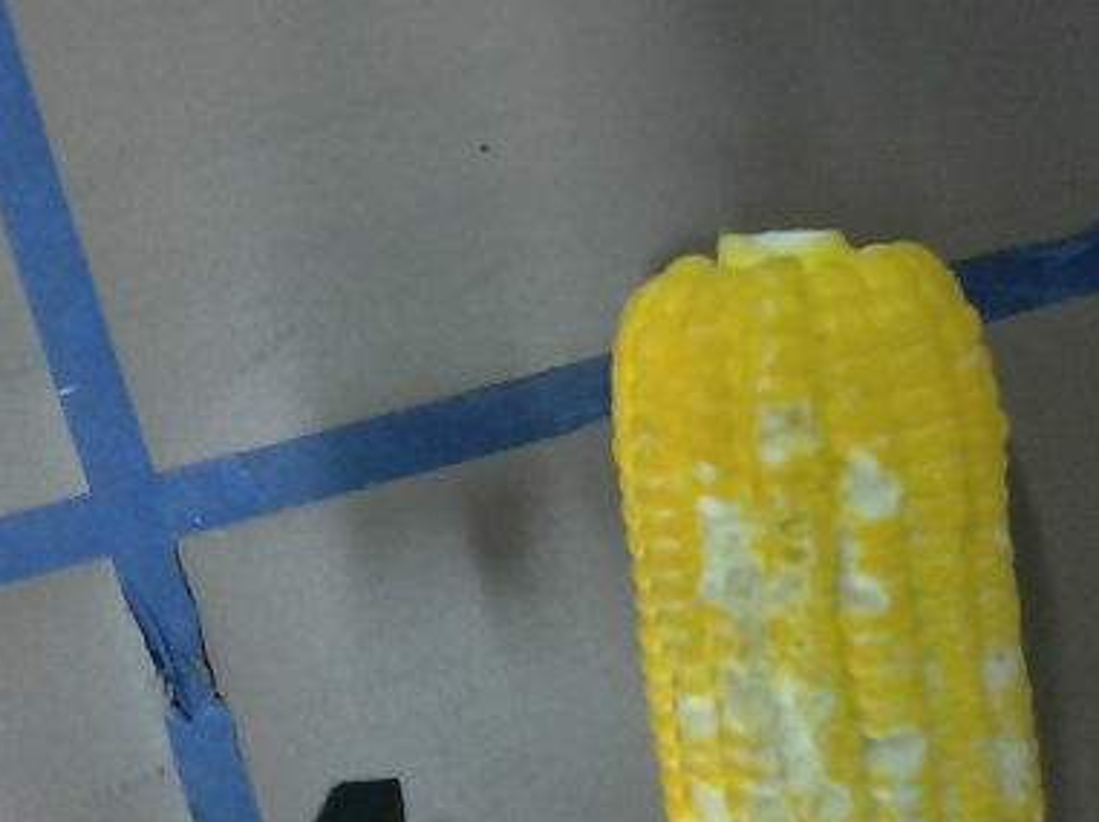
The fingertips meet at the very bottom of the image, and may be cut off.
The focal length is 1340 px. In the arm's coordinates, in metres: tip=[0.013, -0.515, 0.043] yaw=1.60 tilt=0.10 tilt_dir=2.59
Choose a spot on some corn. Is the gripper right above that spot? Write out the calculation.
Corn: at (820, 610)
Going straight down, the gripper lands at: (803, 807)
Gap right in the picture ≈ 0.002 m
Gap up in the picture ≈ 0.024 m
Picture right, in the arm's axes = (cos(yaw), sin(yaw)) = (cos(1.60), sin(1.60)) = (-0.029, 1.000)
Picture up, in the arm's axes = (-sin(yaw), cos(yaw)) = (-1.000, -0.029)
Move = gap right × picture right + gap up × picture up = 0.002 × (-0.029, 1.000) + 0.024 × (-1.000, -0.029) = (-0.024, 0.001) m
Goal = tip + move = (0.013, -0.515) + (-0.024, 0.001) = (-0.011, -0.514) m
Distance to move = √((-0.024)² + 0.001²) = 0.024 m
Lined up (within 0.02 m)? 0.024 ≥ 0.02, so no
